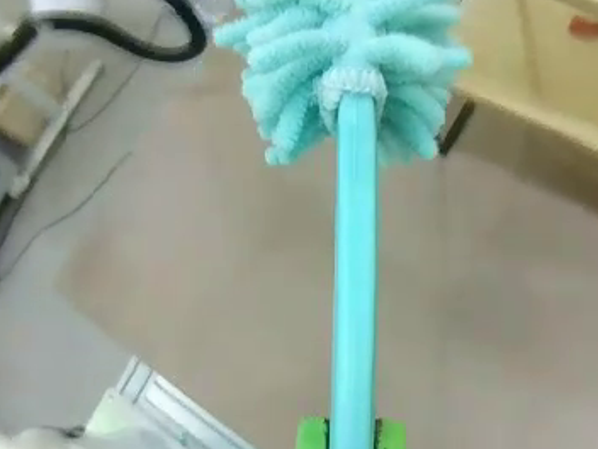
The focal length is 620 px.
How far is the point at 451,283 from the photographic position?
25.13 inches

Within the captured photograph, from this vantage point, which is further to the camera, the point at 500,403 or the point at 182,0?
the point at 182,0

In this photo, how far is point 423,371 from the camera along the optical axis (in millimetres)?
618

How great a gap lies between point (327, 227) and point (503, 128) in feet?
0.775

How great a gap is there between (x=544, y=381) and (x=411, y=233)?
0.711 feet

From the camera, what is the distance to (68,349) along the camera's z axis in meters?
1.895

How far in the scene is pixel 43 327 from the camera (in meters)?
1.967

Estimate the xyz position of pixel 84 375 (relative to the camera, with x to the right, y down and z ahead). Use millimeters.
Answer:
(-693, 474, 1844)

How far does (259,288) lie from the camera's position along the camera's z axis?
0.716 m

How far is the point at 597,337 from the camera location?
0.565 metres

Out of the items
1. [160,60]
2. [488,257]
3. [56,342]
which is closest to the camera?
[488,257]

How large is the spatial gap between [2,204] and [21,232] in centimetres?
13.0

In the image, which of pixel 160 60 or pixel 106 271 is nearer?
pixel 160 60

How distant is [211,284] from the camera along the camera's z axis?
29.18 inches

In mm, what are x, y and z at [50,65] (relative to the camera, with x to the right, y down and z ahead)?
(-986, -644, 2254)

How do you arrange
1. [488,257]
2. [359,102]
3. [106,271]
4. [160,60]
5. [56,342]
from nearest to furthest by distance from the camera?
[359,102]
[488,257]
[160,60]
[106,271]
[56,342]

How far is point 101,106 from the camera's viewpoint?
7.244ft

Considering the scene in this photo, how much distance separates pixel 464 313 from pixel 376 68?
517mm

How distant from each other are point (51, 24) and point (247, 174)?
30.6cm

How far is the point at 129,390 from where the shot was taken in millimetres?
897

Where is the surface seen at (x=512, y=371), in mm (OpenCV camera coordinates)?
(217, 147, 585)

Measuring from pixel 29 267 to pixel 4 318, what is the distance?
213 mm

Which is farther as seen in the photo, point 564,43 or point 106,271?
point 106,271
